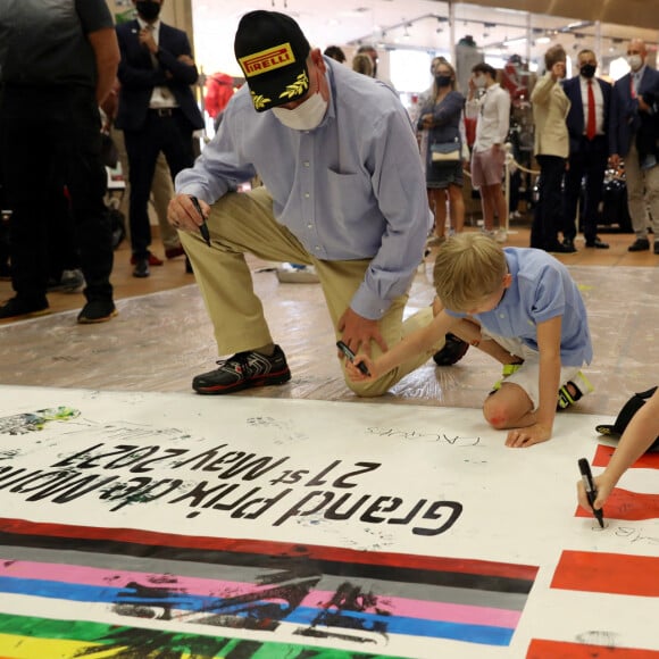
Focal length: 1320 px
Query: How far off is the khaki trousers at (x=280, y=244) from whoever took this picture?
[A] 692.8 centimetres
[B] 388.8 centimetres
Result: B
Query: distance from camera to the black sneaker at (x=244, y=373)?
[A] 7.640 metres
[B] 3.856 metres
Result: B
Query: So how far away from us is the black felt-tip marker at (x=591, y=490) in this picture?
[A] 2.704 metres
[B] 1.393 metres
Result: A
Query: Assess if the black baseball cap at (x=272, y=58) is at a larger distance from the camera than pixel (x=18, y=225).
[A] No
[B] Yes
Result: A
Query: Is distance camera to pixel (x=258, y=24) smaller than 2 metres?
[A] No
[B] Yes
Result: A
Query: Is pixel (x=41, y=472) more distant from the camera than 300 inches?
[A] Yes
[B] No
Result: B
